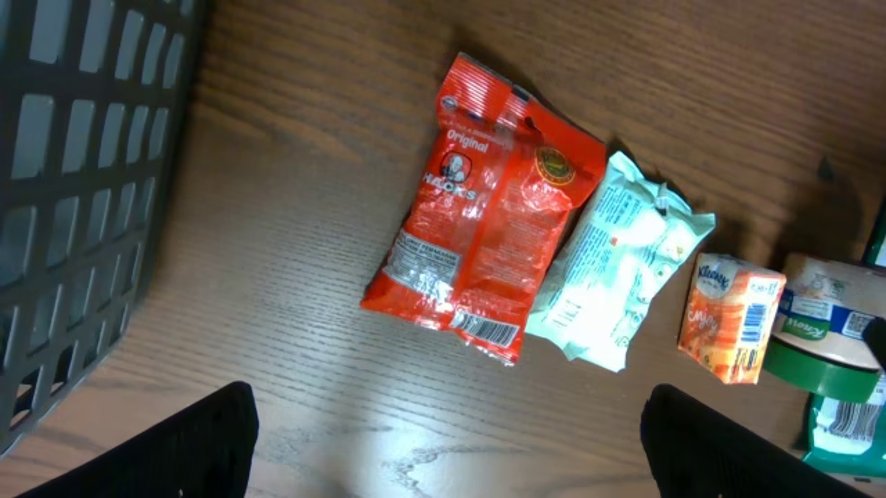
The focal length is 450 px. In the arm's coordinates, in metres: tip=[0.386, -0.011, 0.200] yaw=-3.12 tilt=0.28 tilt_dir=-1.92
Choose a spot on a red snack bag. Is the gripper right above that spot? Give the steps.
Red snack bag: pixel (515, 166)
Where the gripper would land: (413, 248)
Gap right in the picture ≈ 0.059 m
Gap up in the picture ≈ 0.049 m
Picture right, in the arm's axes = (cos(yaw), sin(yaw)) = (cos(-3.12), sin(-3.12)) = (-1.000, -0.022)
Picture up, in the arm's axes = (-sin(yaw), cos(yaw)) = (0.022, -1.000)
Move = gap right × picture right + gap up × picture up = 0.059 × (-1.000, -0.022) + 0.049 × (0.022, -1.000) = (-0.058, -0.050) m
Goal = tip + move = (0.386, -0.011) + (-0.058, -0.050) = (0.328, -0.061) m
Distance to move = √((-0.058)² + (-0.050)²) = 0.077 m
Lined up (within 0.02 m)? 0.077 ≥ 0.02, so no
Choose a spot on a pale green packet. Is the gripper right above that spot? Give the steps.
Pale green packet: pixel (638, 235)
Where the gripper would land: (413, 248)
Gap right in the picture ≈ 0.142 m
Gap up in the picture ≈ 0.007 m
Picture right, in the arm's axes = (cos(yaw), sin(yaw)) = (cos(-3.12), sin(-3.12)) = (-1.000, -0.022)
Picture up, in the arm's axes = (-sin(yaw), cos(yaw)) = (0.022, -1.000)
Move = gap right × picture right + gap up × picture up = 0.142 × (-1.000, -0.022) + 0.007 × (0.022, -1.000) = (-0.142, -0.010) m
Goal = tip + move = (0.386, -0.011) + (-0.142, -0.010) = (0.244, -0.021) m
Distance to move = √((-0.142)² + (-0.010)²) = 0.142 m
Lined up (within 0.02 m)? 0.142 ≥ 0.02, so no
